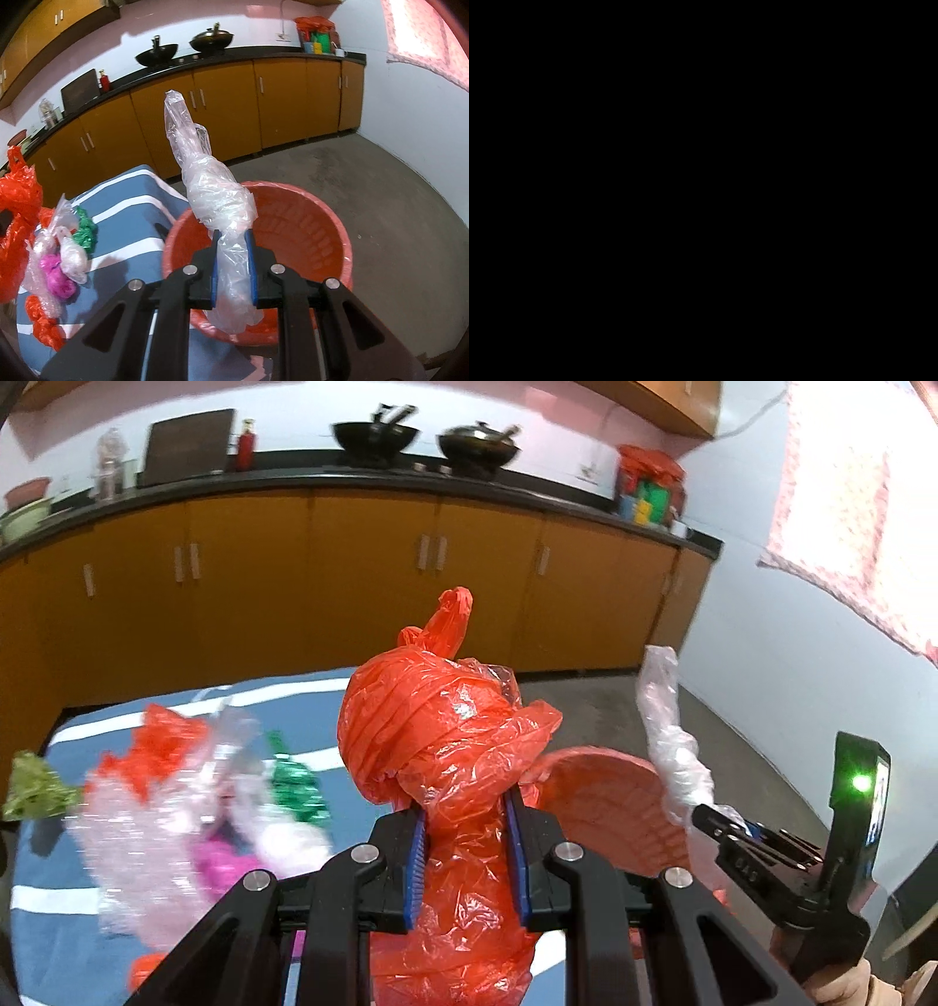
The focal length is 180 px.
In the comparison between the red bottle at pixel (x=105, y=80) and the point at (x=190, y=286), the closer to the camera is the point at (x=190, y=286).
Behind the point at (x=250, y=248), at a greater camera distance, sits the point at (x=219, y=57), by 72.1 cm.
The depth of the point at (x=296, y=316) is 4.8 cm.
